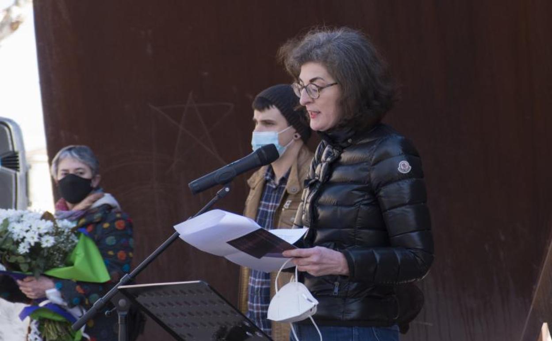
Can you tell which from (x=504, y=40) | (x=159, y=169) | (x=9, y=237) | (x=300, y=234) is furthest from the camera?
(x=159, y=169)

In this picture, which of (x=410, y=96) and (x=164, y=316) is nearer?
(x=164, y=316)

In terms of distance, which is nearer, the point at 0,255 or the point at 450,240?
the point at 0,255

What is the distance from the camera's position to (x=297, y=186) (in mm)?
8523

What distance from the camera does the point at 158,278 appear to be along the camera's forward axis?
42.9ft

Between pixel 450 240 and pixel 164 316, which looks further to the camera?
pixel 450 240

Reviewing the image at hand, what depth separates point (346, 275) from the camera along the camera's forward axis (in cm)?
567

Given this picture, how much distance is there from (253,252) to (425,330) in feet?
19.5

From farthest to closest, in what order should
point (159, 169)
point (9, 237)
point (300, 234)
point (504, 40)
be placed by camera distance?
point (159, 169), point (504, 40), point (9, 237), point (300, 234)

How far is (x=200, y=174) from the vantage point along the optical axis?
41.9ft

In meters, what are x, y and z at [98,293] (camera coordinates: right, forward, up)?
(-0.90, 9.00, -0.63)

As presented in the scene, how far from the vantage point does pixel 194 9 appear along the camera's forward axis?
41.3 feet

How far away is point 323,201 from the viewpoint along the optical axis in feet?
20.0

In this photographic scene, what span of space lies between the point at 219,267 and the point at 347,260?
7232mm

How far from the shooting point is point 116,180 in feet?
43.1

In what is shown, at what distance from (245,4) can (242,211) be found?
146cm

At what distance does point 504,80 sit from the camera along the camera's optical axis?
1090 centimetres

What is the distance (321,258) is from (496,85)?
18.4 ft

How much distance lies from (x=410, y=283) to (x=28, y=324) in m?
3.23

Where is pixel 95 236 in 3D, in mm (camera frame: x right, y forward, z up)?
(-938, 9211, -342)

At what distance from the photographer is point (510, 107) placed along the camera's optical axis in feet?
35.7

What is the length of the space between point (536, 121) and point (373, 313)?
16.5 feet

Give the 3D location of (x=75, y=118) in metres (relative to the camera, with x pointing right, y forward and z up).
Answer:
(-1.49, 13.17, 0.39)
